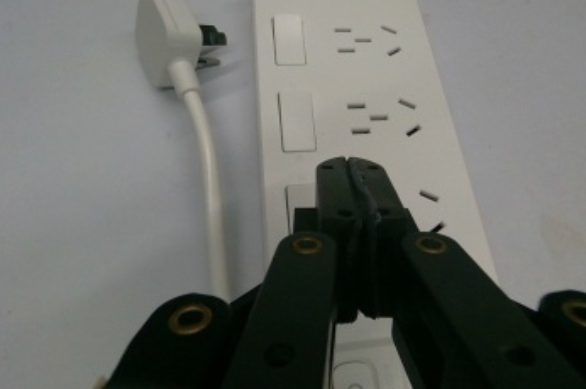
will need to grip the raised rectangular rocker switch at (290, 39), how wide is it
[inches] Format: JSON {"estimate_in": 0.5}
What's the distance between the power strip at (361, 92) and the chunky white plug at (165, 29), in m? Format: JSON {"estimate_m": 0.087}
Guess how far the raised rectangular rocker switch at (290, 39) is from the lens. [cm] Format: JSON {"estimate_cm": 17.1}
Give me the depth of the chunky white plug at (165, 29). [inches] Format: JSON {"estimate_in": 6.0}
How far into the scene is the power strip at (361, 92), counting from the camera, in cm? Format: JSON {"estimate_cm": 16.4}
